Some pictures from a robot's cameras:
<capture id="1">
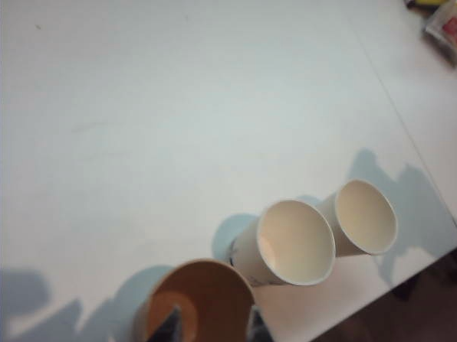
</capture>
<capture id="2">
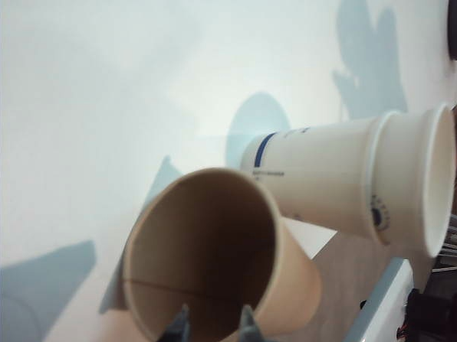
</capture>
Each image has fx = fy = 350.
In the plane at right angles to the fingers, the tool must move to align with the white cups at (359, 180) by 6.1 centimetres to the right and 0.1 centimetres up.
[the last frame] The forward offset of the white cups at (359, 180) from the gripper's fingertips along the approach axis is 8.2 centimetres.
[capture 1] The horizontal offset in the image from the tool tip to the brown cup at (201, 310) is 3.3 centimetres to the left.
